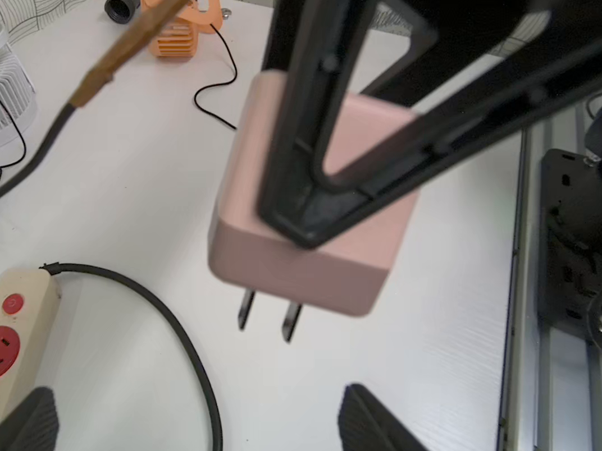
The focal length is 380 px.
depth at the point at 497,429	296 mm.
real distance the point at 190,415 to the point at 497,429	200 mm.
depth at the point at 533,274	366 mm.
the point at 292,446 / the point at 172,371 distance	94 mm.
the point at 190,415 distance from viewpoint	261 mm.
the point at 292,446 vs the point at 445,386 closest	The point at 292,446.
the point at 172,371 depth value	273 mm.
